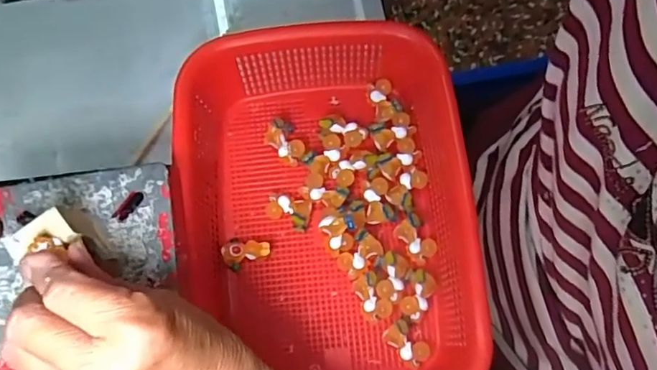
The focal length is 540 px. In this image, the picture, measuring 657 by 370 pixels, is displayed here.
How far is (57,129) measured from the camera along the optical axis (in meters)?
0.41

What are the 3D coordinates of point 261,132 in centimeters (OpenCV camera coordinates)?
(-5.0, -3.9, 40.1)

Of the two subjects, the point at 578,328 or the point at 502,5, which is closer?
the point at 578,328

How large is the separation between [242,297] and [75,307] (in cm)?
15.9

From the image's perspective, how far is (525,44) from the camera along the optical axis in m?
0.95

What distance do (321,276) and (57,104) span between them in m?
0.25

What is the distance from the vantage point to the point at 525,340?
15.64 inches

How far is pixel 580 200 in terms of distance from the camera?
0.881 ft

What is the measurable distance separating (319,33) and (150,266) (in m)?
0.19

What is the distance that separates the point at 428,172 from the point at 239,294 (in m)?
0.16

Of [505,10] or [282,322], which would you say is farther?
[505,10]

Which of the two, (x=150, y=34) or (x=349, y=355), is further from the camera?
(x=150, y=34)

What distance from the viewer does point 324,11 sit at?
443 millimetres

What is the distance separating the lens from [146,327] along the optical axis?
21.6 centimetres

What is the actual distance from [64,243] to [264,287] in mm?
145

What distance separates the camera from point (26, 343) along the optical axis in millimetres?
217

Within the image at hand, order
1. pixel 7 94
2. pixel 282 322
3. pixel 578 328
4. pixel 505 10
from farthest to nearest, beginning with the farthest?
pixel 505 10, pixel 7 94, pixel 282 322, pixel 578 328

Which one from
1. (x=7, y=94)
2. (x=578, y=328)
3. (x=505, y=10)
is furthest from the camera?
(x=505, y=10)

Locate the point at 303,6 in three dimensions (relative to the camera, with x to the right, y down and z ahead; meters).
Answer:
(-0.020, -0.145, 0.443)

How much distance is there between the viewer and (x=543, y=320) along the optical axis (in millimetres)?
370

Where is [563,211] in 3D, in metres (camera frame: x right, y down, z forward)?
(0.126, 0.014, 0.286)

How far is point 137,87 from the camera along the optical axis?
43.0 centimetres

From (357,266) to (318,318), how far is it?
0.146 ft
